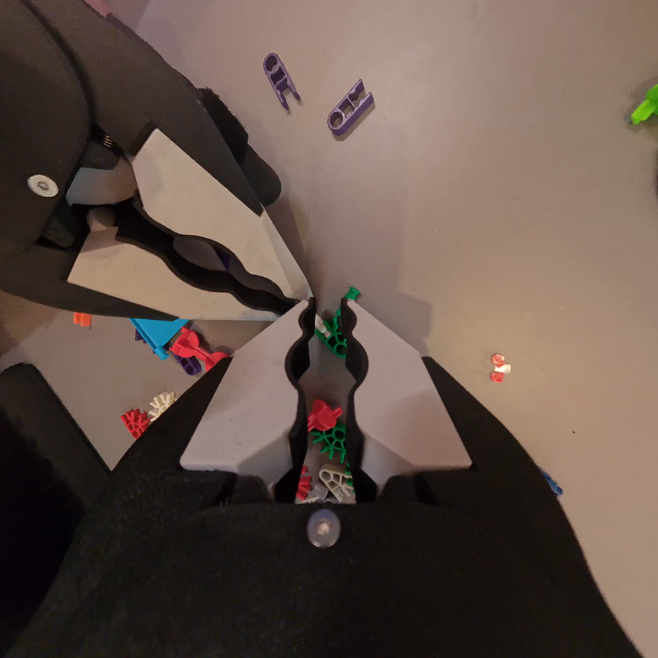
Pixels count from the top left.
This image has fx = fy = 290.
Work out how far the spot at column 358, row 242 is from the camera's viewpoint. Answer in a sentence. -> Its depth is about 6.1 inches.
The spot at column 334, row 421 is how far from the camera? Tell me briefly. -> 6.7 inches or so.
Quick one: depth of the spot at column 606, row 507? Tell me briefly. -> Roughly 5.7 inches.
